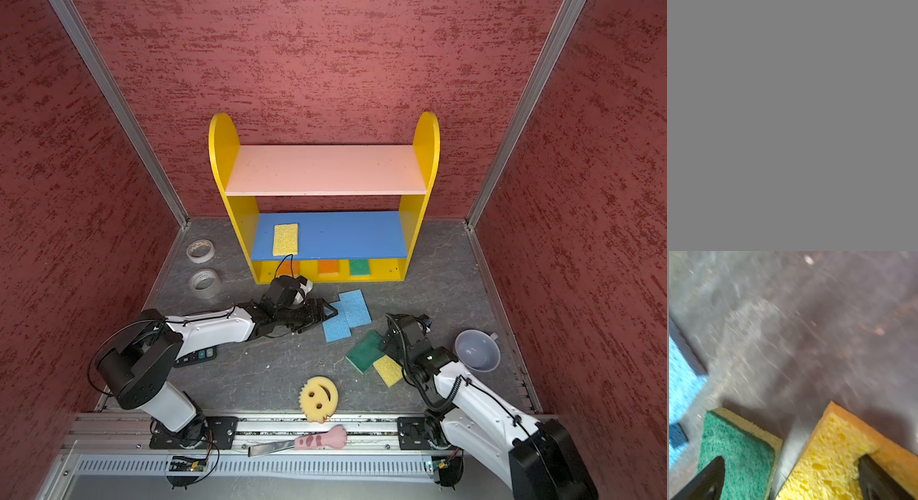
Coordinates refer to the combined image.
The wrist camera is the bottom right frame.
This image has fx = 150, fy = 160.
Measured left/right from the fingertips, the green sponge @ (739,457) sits 3.5 cm left.
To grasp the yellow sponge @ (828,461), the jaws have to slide right.
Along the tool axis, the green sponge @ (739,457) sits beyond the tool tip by 1.4 cm.
